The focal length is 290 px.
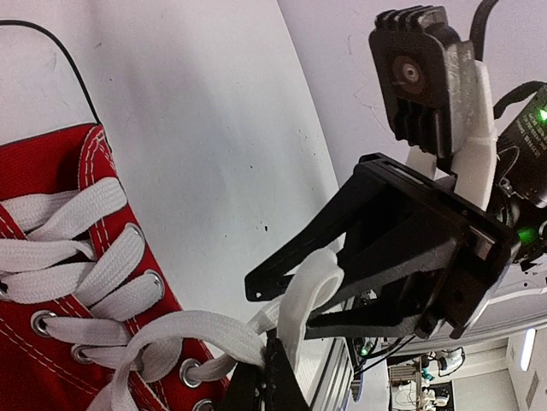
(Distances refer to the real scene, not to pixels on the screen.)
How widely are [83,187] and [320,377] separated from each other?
35.6cm

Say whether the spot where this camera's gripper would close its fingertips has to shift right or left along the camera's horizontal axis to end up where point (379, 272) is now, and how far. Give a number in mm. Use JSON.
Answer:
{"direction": "right", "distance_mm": 42}

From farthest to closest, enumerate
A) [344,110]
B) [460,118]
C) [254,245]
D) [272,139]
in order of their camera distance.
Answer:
1. [344,110]
2. [272,139]
3. [254,245]
4. [460,118]

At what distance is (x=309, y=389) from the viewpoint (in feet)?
0.931

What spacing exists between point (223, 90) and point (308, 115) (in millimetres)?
277

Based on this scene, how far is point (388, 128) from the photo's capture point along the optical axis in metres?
0.550

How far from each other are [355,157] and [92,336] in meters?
0.587

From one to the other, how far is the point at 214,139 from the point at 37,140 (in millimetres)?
166

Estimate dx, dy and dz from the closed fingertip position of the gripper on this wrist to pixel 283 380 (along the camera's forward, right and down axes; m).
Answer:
(-0.028, 0.004, -0.005)

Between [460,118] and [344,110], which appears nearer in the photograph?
[460,118]

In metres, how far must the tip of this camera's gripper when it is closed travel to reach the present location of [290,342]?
0.017

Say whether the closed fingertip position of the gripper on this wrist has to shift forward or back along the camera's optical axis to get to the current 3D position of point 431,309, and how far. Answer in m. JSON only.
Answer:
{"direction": "forward", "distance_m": 0.020}

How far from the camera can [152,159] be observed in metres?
0.163

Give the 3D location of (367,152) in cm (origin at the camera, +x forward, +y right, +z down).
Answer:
(57.8, 21.1, -9.9)

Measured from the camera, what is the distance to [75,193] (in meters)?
0.075

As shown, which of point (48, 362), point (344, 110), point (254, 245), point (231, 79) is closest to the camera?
point (48, 362)

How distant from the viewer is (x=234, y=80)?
27.8 cm

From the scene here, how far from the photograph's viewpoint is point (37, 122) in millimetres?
63

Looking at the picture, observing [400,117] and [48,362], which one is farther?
[400,117]

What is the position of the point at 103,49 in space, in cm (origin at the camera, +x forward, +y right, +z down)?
(13.8, -9.6, -8.9)

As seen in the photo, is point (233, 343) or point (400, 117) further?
point (400, 117)

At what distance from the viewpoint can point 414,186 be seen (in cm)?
12.7

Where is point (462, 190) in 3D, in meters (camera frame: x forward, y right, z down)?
(0.116, 0.093, -0.005)

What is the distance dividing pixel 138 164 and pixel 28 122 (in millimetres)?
91

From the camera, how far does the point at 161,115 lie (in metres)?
0.176

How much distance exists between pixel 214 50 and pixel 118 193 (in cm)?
22.4

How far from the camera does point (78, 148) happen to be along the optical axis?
0.076m
